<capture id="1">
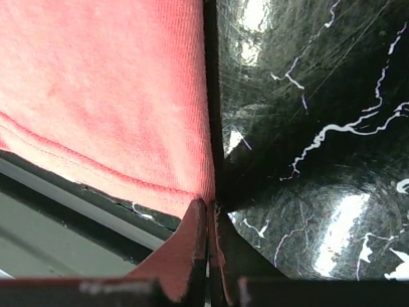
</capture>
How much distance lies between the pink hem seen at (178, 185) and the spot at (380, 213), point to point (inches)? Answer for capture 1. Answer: ~2.7 in
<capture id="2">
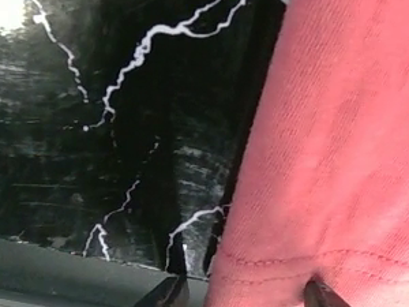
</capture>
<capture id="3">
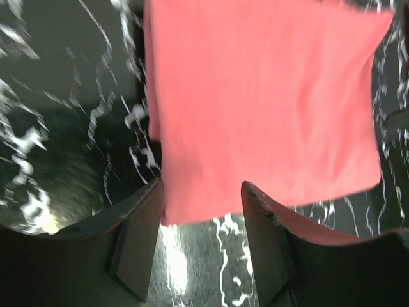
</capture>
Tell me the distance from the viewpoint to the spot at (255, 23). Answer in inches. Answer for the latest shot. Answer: I'd say 8.3 in.
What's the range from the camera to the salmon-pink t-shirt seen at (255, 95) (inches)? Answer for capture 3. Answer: Roughly 8.4 in from the viewpoint.
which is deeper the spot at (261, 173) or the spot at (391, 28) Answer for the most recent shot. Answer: The spot at (391, 28), it's more distant.
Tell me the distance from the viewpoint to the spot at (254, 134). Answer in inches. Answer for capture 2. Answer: Roughly 4.5 in.
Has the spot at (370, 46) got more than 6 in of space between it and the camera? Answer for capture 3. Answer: yes
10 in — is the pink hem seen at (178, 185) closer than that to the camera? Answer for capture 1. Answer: yes
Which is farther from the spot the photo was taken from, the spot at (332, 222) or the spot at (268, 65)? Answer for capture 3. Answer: The spot at (332, 222) is the more distant one.
